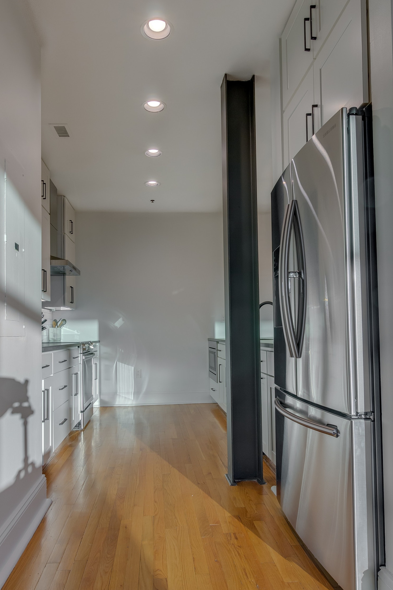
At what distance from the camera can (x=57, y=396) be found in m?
3.22

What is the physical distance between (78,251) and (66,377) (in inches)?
105

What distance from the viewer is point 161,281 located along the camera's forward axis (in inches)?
238

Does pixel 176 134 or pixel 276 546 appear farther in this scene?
pixel 176 134

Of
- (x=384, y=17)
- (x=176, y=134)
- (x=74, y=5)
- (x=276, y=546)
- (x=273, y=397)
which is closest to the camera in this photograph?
(x=384, y=17)

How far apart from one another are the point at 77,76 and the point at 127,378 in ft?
12.7

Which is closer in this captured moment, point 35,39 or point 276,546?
point 276,546

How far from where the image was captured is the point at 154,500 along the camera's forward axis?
242cm

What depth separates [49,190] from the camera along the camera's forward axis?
435 centimetres

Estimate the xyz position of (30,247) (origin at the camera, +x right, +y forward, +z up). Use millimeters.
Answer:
(-874, 2316, 249)

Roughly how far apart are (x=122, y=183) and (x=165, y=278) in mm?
1566

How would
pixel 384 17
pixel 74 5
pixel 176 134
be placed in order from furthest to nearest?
pixel 176 134 → pixel 74 5 → pixel 384 17

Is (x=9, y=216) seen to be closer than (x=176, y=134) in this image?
Yes

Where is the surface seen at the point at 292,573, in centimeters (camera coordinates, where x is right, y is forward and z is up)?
(37, 167, -107)

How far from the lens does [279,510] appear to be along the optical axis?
228 cm

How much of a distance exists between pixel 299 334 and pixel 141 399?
4.31 meters

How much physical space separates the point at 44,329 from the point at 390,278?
4.24m

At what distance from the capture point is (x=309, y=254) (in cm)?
178

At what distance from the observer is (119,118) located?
11.3 ft

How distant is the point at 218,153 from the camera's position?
164 inches

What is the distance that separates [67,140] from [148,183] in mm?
1292

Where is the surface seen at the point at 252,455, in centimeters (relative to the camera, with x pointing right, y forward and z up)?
(35, 277, -101)

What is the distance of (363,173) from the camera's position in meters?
1.53
